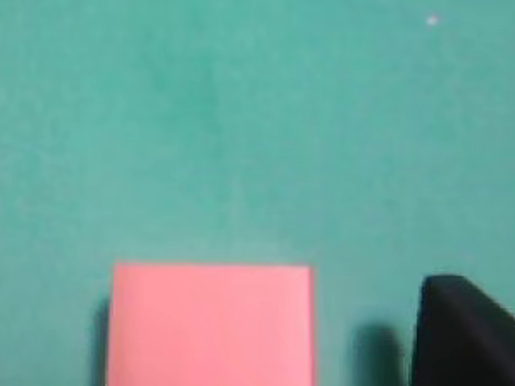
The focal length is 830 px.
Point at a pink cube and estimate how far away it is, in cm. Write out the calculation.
Position in the image: (212, 366)
Endpoints: (107, 376), (314, 380)
Apparent size = sqrt((314 - 107)^2 + (380 - 376)^2) = 207 px
Actual size: about 3.0 cm
Depth = focal length * actual size / apparent size = 830 * 3.0 / 207 = 12.0 cm
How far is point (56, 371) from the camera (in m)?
0.150
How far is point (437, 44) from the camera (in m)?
0.166
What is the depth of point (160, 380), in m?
0.120
